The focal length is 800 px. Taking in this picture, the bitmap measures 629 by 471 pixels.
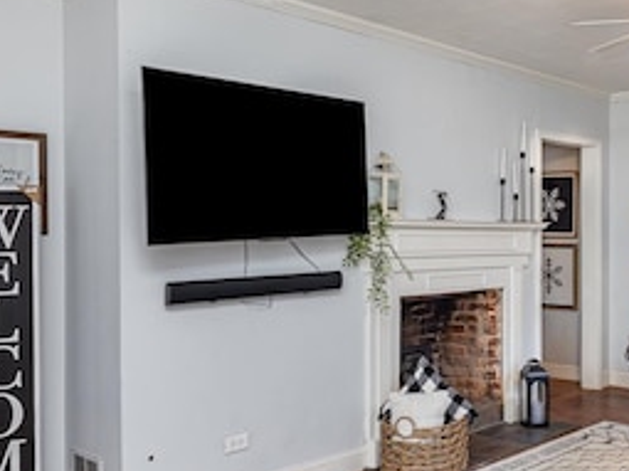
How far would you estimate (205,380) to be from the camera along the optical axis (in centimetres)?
384

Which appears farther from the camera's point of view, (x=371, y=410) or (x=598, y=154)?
(x=598, y=154)

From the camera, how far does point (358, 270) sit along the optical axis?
14.5 ft

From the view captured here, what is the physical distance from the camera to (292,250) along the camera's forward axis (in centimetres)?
414

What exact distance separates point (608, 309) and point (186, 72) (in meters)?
4.06

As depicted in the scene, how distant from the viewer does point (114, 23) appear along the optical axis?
3611mm

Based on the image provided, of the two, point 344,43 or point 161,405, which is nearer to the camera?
point 161,405

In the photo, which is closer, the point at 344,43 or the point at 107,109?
the point at 107,109

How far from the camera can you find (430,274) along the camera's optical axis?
482 centimetres

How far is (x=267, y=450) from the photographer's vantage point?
404 centimetres

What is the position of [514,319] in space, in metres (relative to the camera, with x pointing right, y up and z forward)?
(1.38, -0.58, 5.36)

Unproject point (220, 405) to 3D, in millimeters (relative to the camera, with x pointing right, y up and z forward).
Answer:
(-402, -786, 3878)

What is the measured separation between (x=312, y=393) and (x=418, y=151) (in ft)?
5.10

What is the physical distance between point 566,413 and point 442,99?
2.39 meters

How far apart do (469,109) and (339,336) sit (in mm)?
1770

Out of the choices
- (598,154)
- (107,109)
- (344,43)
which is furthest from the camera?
(598,154)

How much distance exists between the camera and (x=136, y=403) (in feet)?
11.9

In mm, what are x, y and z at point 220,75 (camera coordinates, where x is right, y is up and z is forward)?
(-402, 742, 3897)

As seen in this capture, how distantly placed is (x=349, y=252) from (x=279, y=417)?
925mm

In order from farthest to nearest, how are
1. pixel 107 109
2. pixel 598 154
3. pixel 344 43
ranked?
1. pixel 598 154
2. pixel 344 43
3. pixel 107 109

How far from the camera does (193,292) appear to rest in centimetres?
373

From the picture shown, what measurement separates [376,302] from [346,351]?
1.05 feet

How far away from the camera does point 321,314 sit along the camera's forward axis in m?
4.26
